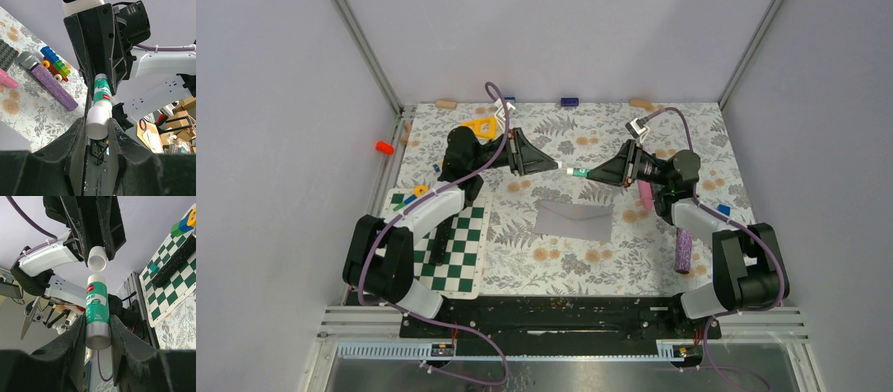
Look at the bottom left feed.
Width-wise, the green-and-white glue stick at x=96, y=305 comes in at 1.9 cm.
From the viewpoint of this photo, the cap at x=97, y=258 is 18.0 cm away.
The distance between the camera and the green-and-white glue stick at x=96, y=305 comes out to 14.1 cm.
As the crow flies, the green-and-white glue stick at x=96, y=305 to the cap at x=97, y=258 is 6.1 cm.
